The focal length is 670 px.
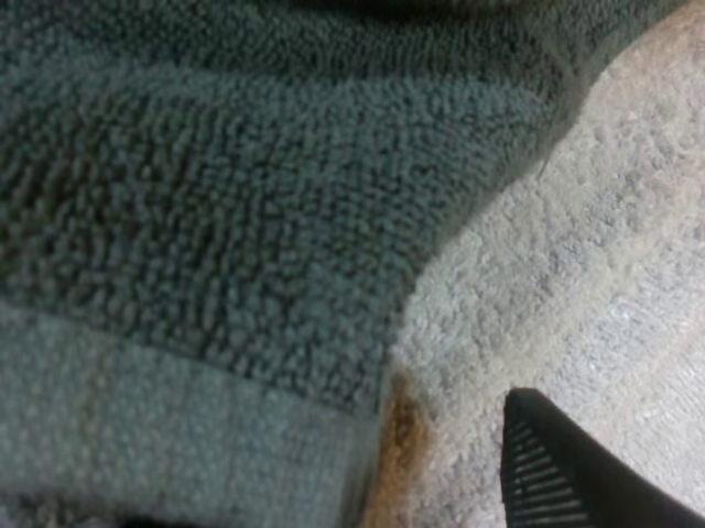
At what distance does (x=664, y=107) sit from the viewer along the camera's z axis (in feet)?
0.618

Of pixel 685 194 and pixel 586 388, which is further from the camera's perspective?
pixel 685 194

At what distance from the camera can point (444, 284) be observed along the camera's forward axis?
0.139m

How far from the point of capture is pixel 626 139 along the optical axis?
177 millimetres

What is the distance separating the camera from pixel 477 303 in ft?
0.472

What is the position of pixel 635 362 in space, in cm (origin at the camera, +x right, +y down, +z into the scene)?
(6.9, 2.2, 17.4)

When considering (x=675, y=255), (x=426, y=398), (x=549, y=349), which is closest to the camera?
(x=426, y=398)

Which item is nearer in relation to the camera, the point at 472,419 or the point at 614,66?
the point at 472,419

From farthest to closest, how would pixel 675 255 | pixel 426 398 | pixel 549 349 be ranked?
pixel 675 255, pixel 549 349, pixel 426 398

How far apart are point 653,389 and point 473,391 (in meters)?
0.064

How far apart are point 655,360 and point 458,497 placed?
0.075 m

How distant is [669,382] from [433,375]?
82mm

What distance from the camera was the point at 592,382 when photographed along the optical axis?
164 mm

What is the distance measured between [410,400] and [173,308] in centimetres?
7.5

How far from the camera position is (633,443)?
0.564ft

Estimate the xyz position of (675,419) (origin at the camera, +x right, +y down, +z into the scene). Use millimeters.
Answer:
(84, 39, 183)

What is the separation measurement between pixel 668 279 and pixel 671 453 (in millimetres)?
47

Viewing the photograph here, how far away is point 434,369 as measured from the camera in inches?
5.37

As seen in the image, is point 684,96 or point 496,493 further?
point 684,96

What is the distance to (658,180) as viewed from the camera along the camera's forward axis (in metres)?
0.185

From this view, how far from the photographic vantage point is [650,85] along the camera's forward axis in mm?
185

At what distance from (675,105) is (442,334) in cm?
10.8

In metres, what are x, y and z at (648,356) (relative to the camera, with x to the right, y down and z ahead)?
(0.074, 0.021, 0.177)
